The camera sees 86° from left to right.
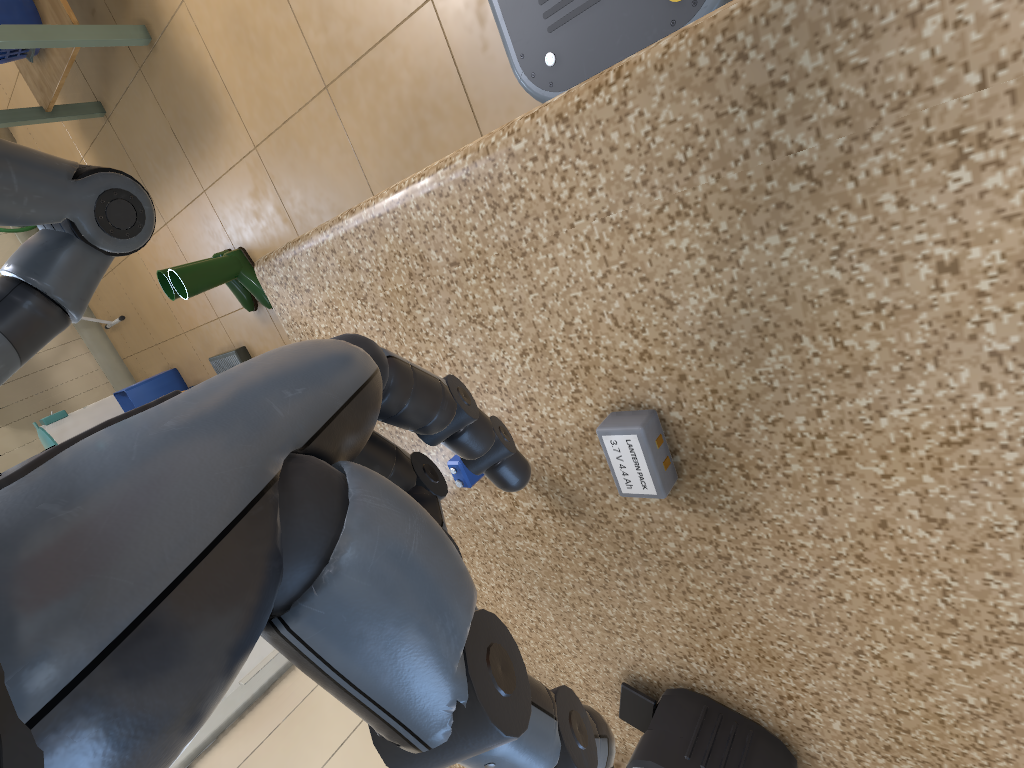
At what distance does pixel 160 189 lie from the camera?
8.053 feet

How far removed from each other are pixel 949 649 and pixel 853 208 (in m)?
0.267

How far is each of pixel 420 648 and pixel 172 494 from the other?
0.145ft

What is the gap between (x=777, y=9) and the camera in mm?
236

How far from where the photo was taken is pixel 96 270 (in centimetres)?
59.6

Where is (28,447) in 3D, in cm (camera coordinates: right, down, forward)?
(-302.6, 39.7, 344.6)

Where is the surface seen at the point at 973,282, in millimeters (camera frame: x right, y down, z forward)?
(201, -44, 240)

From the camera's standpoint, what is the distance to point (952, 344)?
0.254 metres

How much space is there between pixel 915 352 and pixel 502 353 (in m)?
0.256

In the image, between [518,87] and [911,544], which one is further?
[518,87]

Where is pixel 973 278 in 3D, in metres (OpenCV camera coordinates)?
(0.200, -0.046, 0.239)

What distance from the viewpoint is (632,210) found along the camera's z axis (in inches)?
12.28

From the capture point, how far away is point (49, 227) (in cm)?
58.4

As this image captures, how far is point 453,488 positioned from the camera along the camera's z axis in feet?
1.790

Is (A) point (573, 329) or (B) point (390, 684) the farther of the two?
(A) point (573, 329)

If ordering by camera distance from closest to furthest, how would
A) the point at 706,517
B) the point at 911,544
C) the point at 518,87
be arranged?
the point at 911,544
the point at 706,517
the point at 518,87

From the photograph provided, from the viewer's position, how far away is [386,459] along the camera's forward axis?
0.523ft

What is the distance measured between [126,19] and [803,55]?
8.690 feet

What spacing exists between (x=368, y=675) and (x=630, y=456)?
29.5 centimetres

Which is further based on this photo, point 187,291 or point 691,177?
point 187,291

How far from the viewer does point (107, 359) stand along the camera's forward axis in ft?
12.399

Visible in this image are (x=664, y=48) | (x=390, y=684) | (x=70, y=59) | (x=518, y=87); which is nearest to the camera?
(x=390, y=684)

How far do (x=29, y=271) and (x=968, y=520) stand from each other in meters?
0.789
